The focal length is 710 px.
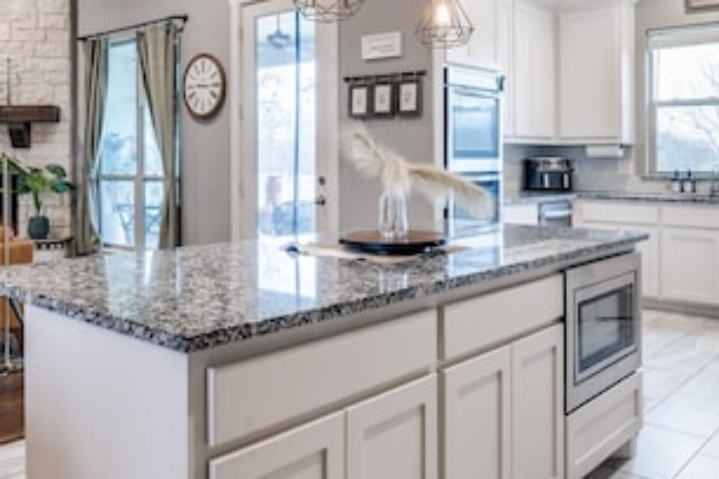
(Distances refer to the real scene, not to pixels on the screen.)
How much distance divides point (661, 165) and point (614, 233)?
352cm

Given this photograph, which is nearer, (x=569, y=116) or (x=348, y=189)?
(x=348, y=189)

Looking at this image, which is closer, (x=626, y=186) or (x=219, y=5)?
(x=219, y=5)

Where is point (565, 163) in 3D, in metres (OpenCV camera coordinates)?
(1.69, -0.67, 6.13)

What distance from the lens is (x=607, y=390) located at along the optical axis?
2718mm

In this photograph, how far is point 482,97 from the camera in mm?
4336

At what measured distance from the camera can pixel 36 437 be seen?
1624 millimetres

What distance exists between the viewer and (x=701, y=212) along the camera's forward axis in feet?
17.5

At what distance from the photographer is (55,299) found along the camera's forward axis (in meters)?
1.45

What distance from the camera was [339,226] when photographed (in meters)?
4.29

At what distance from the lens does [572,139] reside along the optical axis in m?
5.94

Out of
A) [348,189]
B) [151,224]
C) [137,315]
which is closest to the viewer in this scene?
[137,315]

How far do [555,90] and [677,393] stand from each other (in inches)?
115

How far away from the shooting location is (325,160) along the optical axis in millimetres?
4272

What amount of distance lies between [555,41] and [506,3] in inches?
36.9

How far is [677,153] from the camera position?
5.97 metres

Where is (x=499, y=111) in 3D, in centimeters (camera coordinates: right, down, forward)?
(87, -83, 456)

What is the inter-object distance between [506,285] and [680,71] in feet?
15.1

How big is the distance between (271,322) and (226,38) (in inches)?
147

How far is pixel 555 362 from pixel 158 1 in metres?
4.14

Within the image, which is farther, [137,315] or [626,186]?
[626,186]

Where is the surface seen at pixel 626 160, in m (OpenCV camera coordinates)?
(2.19, -0.68, 6.14)

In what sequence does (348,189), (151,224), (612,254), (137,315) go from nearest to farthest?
(137,315) < (612,254) < (348,189) < (151,224)
